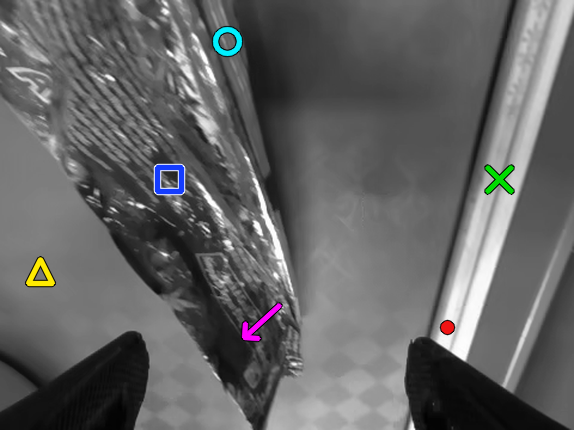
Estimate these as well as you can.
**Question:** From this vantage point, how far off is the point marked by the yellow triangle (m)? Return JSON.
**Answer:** {"estimate_m": 0.144}

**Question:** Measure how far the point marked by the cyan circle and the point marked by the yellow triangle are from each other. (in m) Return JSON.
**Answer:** {"estimate_m": 0.117}

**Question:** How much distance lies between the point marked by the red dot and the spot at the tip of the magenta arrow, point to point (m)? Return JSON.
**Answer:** {"estimate_m": 0.081}

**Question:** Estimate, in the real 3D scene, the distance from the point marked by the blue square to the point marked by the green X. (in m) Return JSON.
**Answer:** {"estimate_m": 0.097}

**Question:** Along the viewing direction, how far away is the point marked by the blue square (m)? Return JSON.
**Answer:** {"estimate_m": 0.080}

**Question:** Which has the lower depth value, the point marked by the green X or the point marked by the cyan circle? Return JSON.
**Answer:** {"estimate": "point marked by the cyan circle"}

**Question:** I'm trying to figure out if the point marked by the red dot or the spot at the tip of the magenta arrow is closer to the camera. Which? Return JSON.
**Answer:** {"estimate": "spot at the tip of the magenta arrow"}

